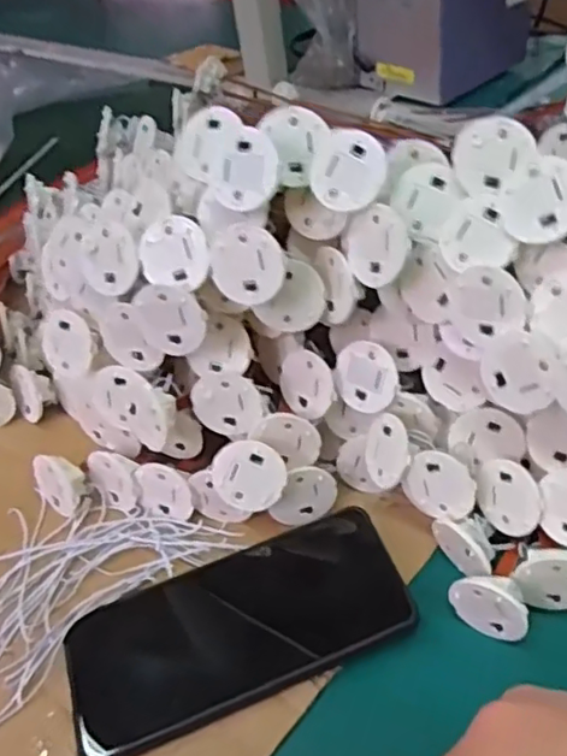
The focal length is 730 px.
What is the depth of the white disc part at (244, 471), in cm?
38.6
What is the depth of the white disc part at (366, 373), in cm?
39.4
